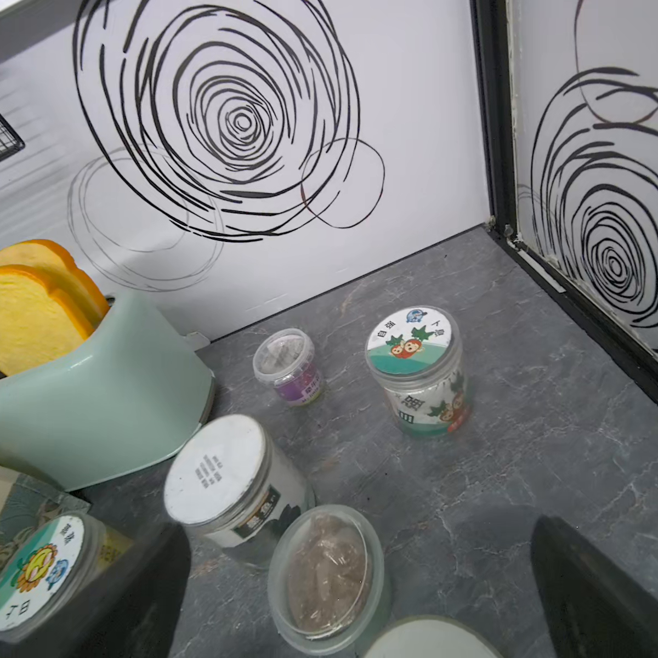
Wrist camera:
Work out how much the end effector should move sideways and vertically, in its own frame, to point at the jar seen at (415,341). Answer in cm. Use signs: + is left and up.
(-4.5, -6.2)
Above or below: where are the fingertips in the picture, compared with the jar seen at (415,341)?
below
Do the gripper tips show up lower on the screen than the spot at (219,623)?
no
